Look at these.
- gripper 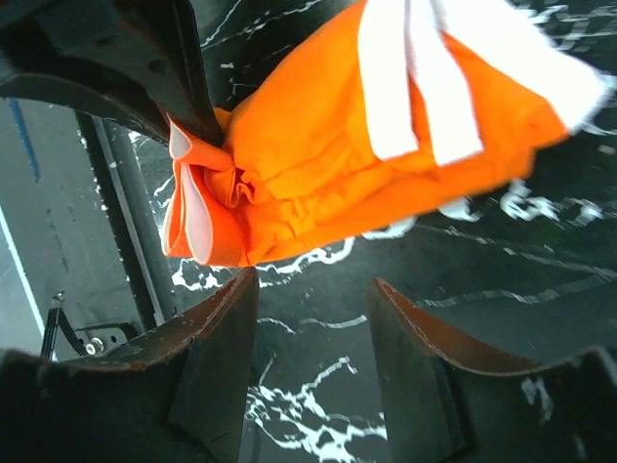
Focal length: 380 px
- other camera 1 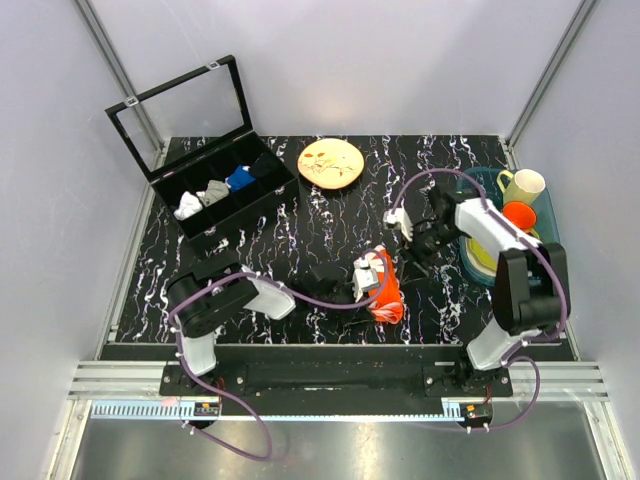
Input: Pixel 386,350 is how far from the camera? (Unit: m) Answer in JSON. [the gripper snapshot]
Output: {"value_m": 0.114}
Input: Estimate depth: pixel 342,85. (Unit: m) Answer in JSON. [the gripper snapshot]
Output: {"value_m": 0.163}
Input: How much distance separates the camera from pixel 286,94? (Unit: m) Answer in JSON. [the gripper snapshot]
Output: {"value_m": 0.180}
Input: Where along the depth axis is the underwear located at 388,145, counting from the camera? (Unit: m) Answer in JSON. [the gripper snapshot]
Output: {"value_m": 0.159}
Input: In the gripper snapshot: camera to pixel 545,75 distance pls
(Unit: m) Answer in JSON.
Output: {"value_m": 0.140}
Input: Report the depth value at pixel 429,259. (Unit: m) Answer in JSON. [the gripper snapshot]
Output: {"value_m": 0.207}
